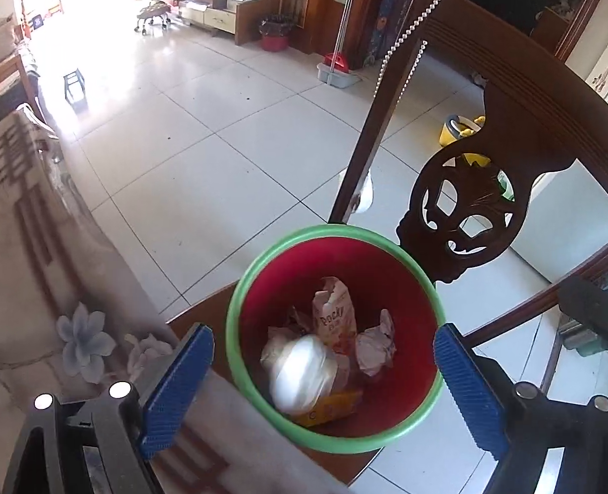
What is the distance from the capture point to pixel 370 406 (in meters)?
0.39

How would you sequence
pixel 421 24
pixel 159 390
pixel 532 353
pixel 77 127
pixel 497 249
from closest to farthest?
pixel 159 390 → pixel 421 24 → pixel 497 249 → pixel 532 353 → pixel 77 127

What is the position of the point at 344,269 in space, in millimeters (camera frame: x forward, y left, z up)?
(400, -53, -30)

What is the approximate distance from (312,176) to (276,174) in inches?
6.02

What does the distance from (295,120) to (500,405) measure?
160.7 centimetres

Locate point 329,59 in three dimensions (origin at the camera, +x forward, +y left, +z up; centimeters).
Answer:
(173.2, -15.0, 122.9)

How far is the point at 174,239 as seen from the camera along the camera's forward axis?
1066mm

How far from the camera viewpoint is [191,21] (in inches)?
81.93

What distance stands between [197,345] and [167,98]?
1.85m

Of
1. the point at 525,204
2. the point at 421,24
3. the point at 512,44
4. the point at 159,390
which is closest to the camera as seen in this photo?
the point at 159,390

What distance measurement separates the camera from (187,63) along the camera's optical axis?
1.76 metres

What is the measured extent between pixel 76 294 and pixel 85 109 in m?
1.96

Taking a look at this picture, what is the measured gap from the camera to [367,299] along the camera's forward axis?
425mm

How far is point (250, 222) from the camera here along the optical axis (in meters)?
1.14

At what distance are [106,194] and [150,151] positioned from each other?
0.984 ft

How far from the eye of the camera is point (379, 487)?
705 millimetres

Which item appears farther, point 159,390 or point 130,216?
point 130,216

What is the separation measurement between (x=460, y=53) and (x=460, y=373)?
14.16 inches

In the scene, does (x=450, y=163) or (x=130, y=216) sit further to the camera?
(x=130, y=216)

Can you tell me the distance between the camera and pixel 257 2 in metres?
1.74

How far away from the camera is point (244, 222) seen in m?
1.14

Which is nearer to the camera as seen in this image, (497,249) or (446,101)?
(497,249)

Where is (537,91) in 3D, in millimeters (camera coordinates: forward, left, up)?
(234, -258, 176)
